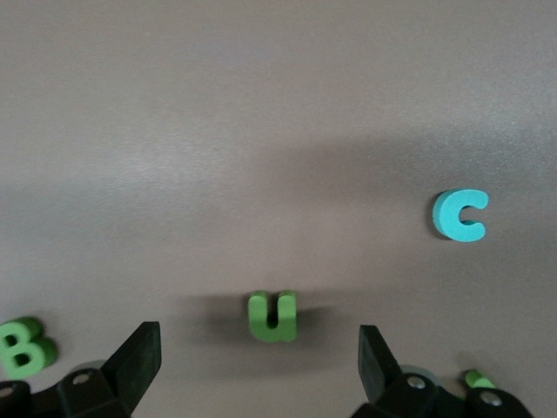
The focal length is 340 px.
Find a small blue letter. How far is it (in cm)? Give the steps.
Pixel: (451, 202)
Edges: (457, 240), (462, 189)
Apparent span = √((462 - 457)² + (240 - 189)²) = 51 px
Real span ≈ 2.4 cm
Depth = focal length × real span / apparent span = 340 × 2.4 / 51 = 16.0 cm
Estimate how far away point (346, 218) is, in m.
0.17
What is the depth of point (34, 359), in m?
0.18
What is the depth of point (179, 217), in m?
0.17
